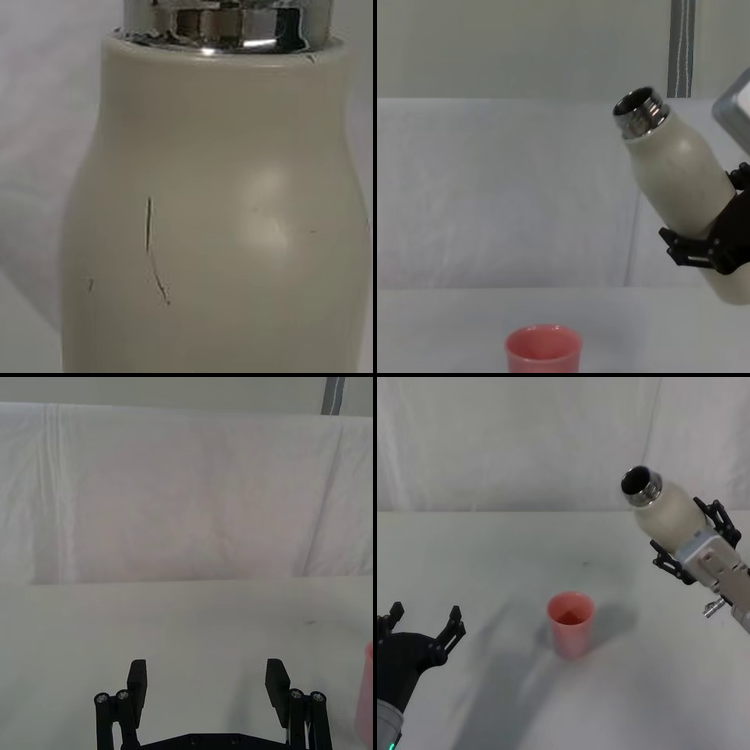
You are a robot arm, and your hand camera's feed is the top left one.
Of the cream-white thermos seen at column 213, row 336 and point column 13, row 303, nearest the camera position is the cream-white thermos seen at column 213, row 336.
The distance between the lens and point column 218, row 182 is 4.3 in.
The segment joining the cream-white thermos seen at column 213, row 336 and point column 181, row 260 has a length of 0.6 in.
